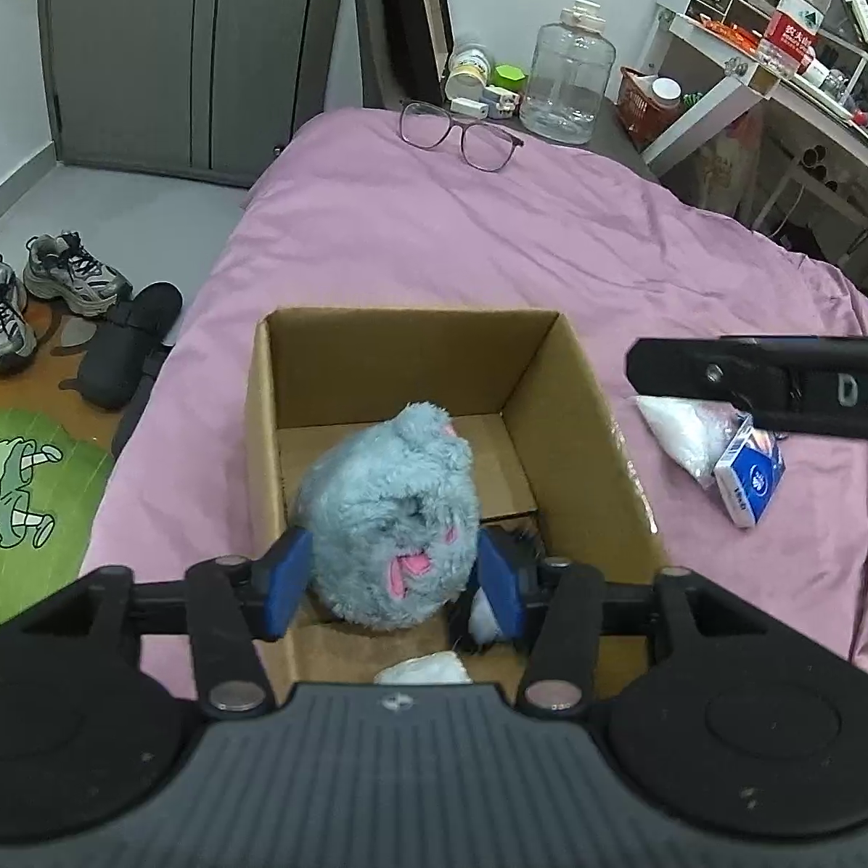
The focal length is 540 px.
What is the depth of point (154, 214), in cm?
114.7
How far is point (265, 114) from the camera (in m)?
1.106
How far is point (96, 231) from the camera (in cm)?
108.0
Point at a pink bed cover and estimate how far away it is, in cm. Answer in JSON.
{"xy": [358, 217], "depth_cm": 44.1}
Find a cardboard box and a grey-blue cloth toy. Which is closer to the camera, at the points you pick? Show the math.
Cardboard box: at (516, 385), depth: about 32.2 cm
Grey-blue cloth toy: at (387, 502), depth: about 22.5 cm
Compare the depths: 22.5 < 32.2
Answer: grey-blue cloth toy
